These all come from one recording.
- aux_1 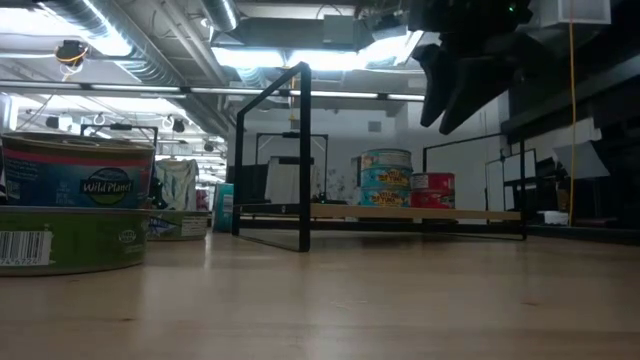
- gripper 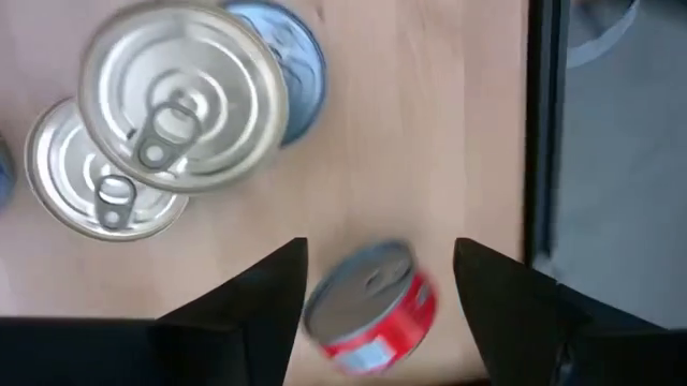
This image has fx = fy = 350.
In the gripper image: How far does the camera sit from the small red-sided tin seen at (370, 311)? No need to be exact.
~19 cm
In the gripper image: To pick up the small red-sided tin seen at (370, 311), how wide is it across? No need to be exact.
~7 cm
